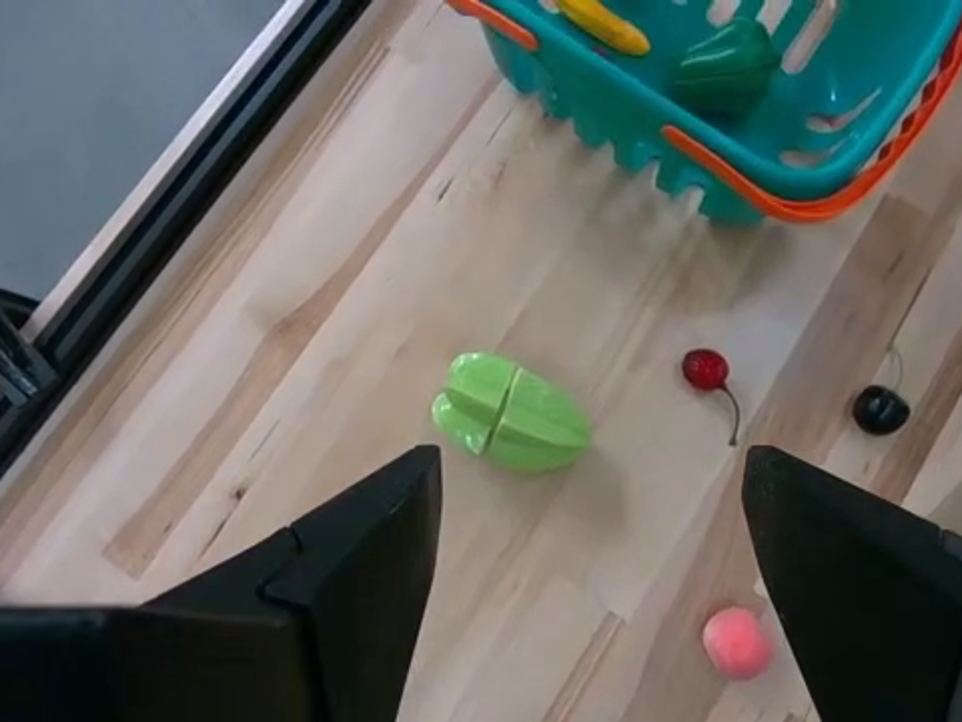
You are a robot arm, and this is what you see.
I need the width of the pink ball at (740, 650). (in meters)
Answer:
0.028 meters
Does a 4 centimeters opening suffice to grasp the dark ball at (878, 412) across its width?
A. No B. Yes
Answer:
B. Yes
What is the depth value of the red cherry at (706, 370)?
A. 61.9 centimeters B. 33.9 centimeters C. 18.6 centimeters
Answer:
B. 33.9 centimeters
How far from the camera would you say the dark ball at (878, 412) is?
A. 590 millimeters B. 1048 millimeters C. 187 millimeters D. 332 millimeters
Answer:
D. 332 millimeters
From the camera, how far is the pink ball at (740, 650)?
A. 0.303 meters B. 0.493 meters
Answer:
A. 0.303 meters
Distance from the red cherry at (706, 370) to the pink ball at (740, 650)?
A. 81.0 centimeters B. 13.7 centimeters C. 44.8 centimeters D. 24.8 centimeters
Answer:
B. 13.7 centimeters
